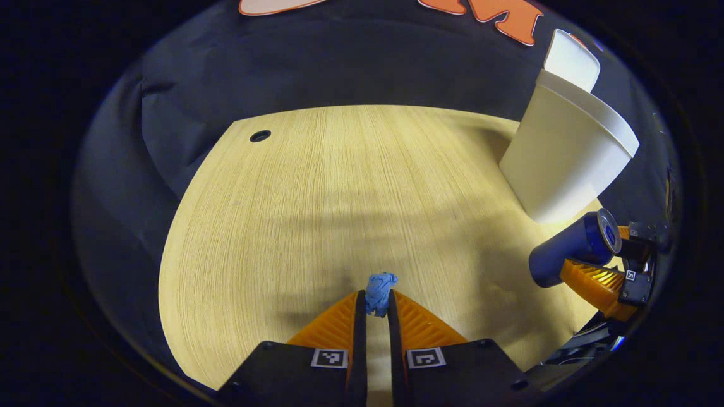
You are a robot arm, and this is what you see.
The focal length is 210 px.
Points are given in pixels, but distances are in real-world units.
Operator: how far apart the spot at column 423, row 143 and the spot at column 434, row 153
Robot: 3.3 cm
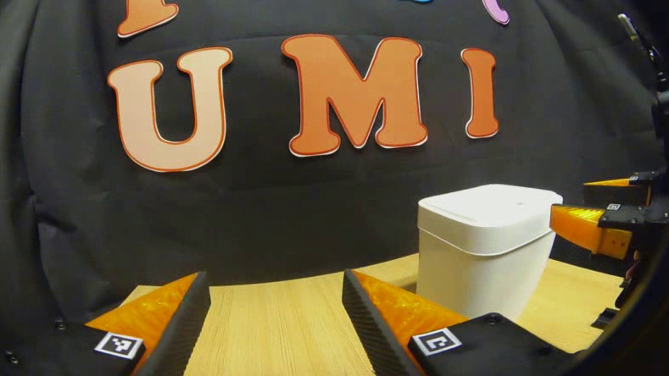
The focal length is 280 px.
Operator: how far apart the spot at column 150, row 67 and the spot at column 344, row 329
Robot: 75.5 cm
